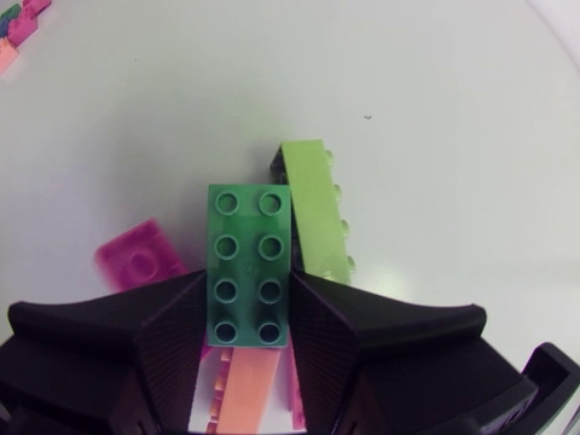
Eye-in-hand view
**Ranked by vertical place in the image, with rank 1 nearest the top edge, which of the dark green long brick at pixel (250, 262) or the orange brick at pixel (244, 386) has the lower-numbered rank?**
the dark green long brick

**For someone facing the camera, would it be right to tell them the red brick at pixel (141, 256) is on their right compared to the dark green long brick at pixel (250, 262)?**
yes

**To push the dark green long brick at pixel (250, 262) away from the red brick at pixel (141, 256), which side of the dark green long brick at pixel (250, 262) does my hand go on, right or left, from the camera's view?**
left

